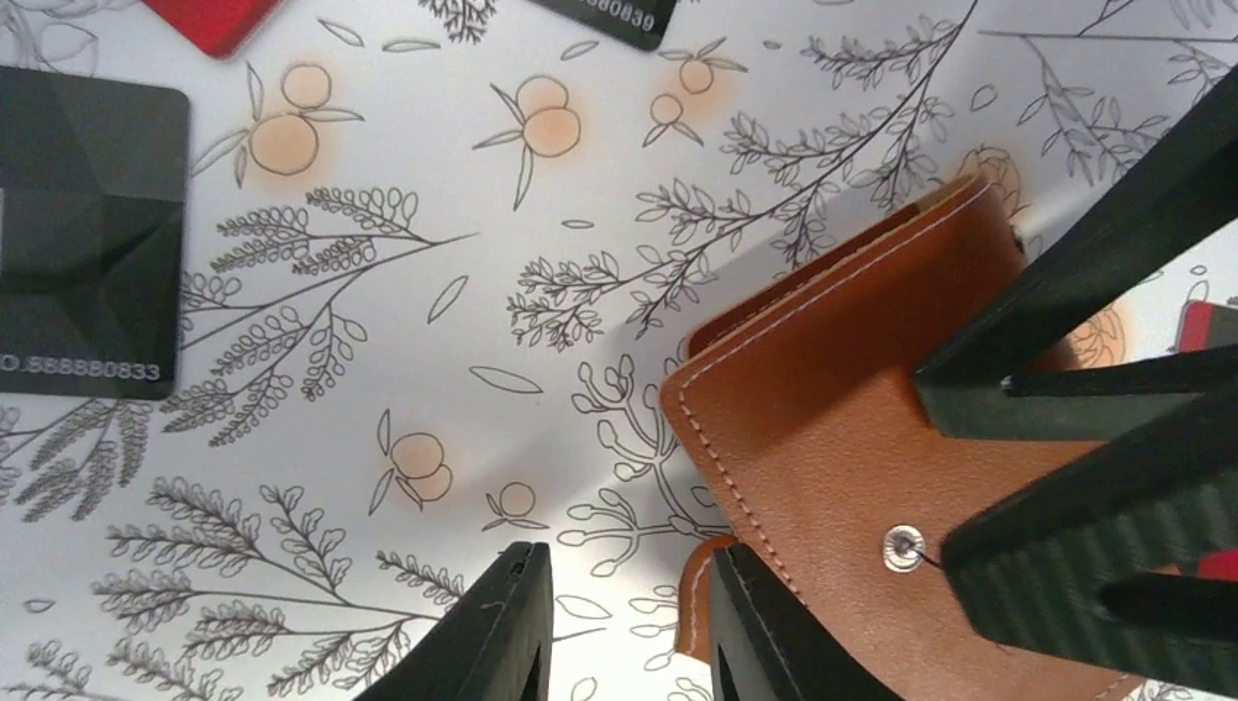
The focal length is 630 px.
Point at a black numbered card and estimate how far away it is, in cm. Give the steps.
Pixel: (92, 132)
Edges: (82, 395), (95, 79)
Apparent span = √((95 − 82)² + (395 − 79)²) = 316 px
Real span ≈ 5.4 cm
Distance = focal length × real span / apparent span = 630 × 5.4 / 316 = 10.8 cm
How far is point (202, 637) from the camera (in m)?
0.114
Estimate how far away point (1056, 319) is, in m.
0.103
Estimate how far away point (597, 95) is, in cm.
11.9
